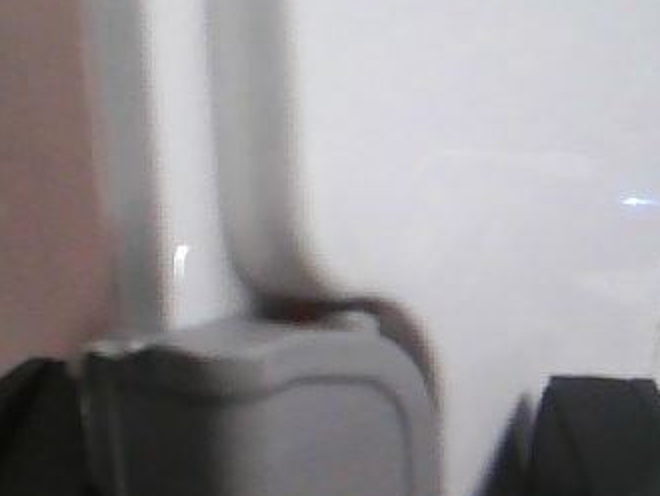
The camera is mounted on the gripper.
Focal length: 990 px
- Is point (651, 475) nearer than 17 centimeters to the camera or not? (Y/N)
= Y.
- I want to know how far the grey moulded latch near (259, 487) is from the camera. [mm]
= 84
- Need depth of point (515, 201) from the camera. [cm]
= 12.6
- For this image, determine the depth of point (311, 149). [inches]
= 3.6
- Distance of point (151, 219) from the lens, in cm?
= 9.3
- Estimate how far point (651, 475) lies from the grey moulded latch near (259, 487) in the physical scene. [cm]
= 3.9
